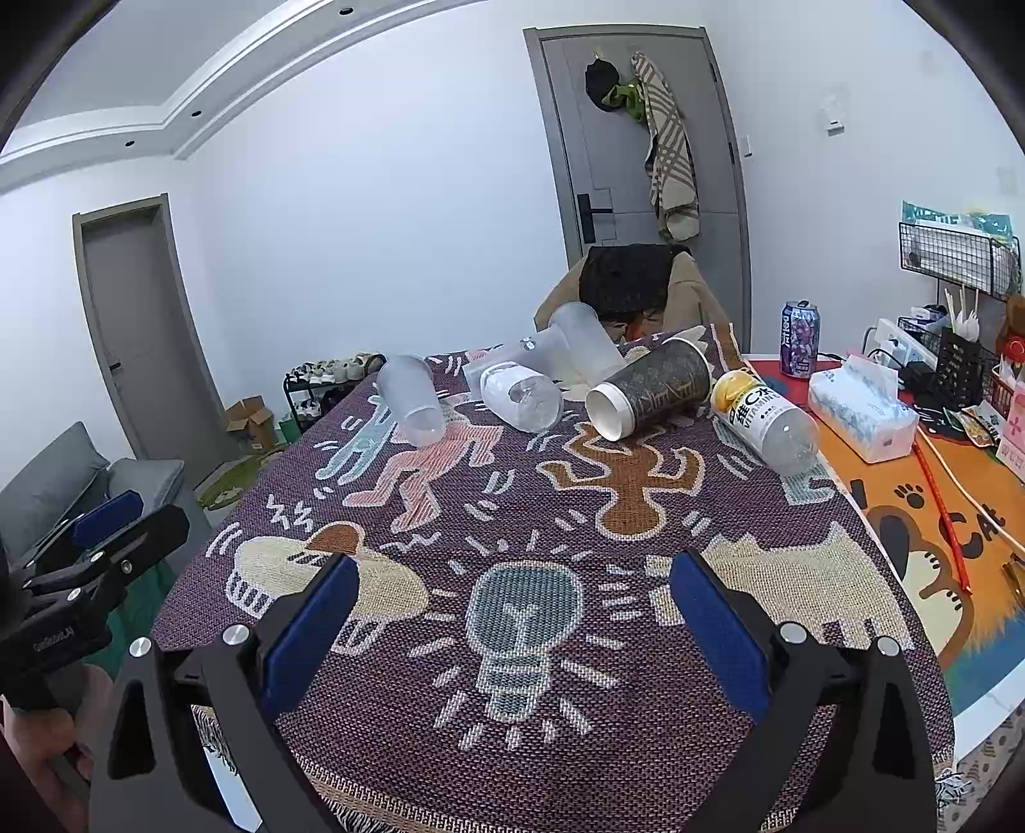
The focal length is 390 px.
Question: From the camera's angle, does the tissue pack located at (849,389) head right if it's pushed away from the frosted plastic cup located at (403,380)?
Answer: yes

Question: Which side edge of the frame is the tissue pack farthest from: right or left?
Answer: left

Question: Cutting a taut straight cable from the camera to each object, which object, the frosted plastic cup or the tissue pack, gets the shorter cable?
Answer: the tissue pack

